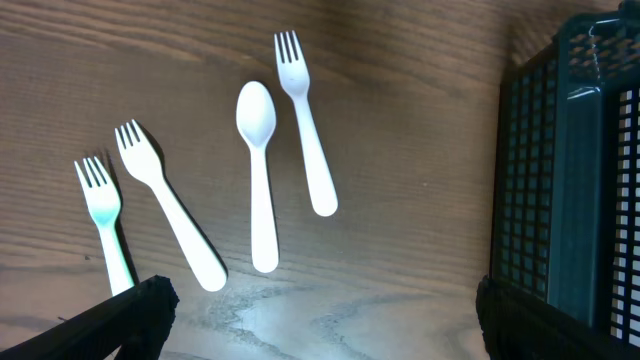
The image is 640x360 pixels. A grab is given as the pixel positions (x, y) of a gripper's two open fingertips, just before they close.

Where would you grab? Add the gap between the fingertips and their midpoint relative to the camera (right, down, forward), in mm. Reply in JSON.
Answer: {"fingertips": [[225, 117], [286, 116]], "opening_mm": 53, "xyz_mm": [-57, -55, 280]}

